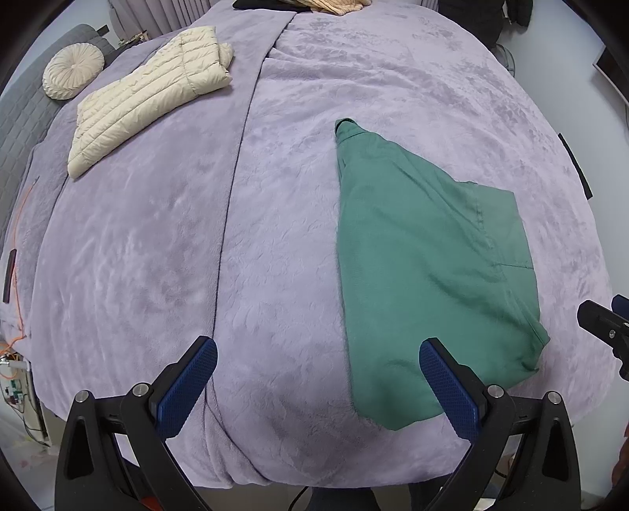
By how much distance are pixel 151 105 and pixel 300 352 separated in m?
0.473

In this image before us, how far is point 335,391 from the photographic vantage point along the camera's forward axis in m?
0.231

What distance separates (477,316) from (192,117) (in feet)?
1.672

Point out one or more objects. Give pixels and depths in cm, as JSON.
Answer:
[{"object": "cream puffer jacket", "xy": [149, 98], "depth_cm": 27.6}, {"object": "folded green garment", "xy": [425, 267], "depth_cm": 22.3}]

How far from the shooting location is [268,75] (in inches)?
15.02

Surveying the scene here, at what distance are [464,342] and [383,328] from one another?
9.5cm

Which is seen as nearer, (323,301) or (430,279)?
(430,279)

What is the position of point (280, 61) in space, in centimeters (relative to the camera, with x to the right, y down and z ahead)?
(-7.8, -44.5, 37.9)

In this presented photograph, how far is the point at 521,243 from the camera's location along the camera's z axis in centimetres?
22.9

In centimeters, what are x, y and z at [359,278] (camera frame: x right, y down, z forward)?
(3.9, 1.0, 22.1)

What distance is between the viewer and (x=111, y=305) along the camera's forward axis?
24.8cm

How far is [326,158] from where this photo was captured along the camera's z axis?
12.72 inches

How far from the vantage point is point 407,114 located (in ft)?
1.110

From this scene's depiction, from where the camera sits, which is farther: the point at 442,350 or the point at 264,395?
the point at 264,395

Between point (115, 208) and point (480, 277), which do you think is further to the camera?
point (115, 208)

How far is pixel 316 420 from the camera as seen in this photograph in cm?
22.2

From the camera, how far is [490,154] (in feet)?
1.063

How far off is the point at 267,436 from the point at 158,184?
37.1 centimetres
